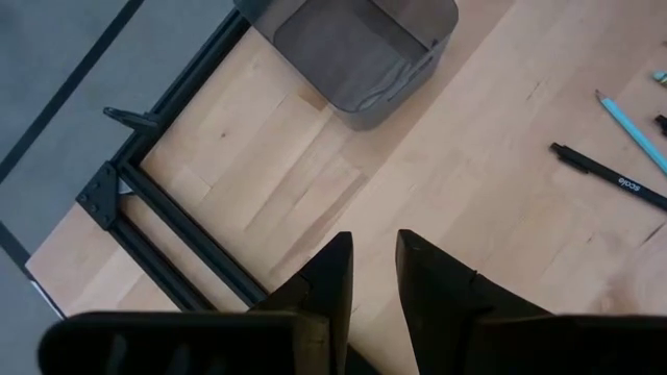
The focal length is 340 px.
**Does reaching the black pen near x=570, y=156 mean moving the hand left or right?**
Right

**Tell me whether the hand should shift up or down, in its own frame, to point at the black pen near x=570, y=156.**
Down

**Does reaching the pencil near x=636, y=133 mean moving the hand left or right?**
Right

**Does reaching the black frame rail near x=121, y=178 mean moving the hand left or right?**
Left

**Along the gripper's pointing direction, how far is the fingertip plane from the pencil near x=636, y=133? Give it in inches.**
Approx. 8.7 inches

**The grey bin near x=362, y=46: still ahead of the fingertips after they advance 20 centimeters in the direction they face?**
Yep

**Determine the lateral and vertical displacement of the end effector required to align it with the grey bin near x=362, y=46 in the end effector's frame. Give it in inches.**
0.7 inches to the right; 3.1 inches up

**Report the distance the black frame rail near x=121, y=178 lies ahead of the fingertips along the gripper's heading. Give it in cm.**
Approx. 27.7 centimeters

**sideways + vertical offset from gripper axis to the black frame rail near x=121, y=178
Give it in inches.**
10.4 inches to the left; 2.6 inches down

